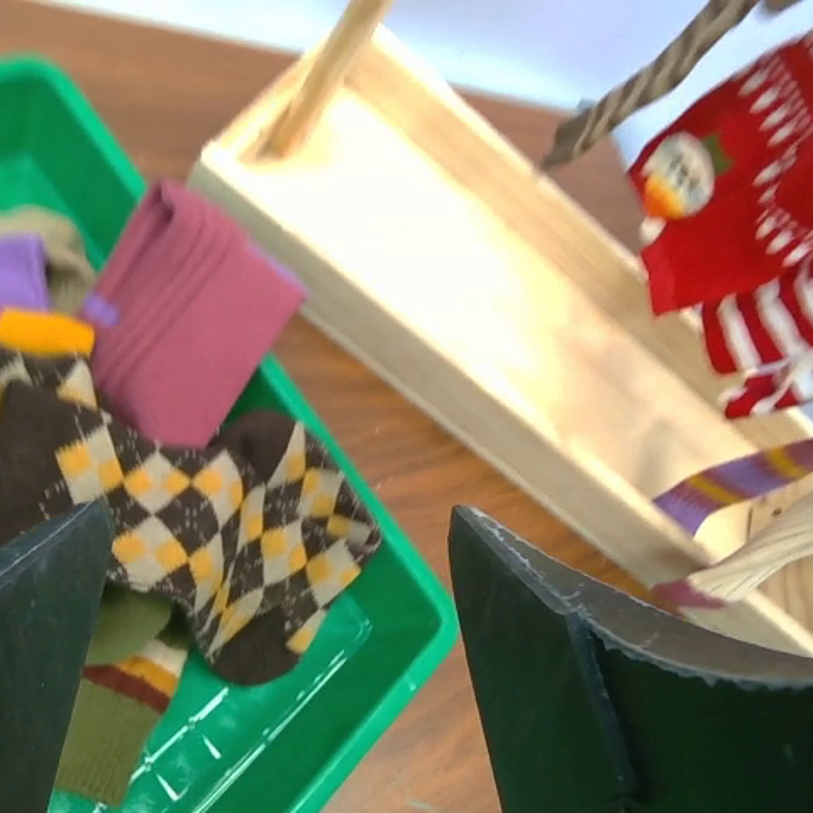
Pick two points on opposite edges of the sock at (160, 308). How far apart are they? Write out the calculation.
Actual size ~ 9.0 cm
Edges: (103, 271), (255, 370)
Apparent size = sqrt((255 - 103)**2 + (370 - 271)**2) = 181 px
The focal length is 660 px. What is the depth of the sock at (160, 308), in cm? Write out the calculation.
Distance from the camera = focal length * actual size / apparent size = 660 * 9.0 / 181 = 32.8 cm
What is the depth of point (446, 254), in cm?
52.1
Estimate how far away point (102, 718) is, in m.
0.287
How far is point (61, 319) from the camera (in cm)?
30.1
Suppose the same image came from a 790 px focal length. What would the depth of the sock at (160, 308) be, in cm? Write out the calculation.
Distance from the camera = focal length * actual size / apparent size = 790 * 9.0 / 181 = 39.3 cm
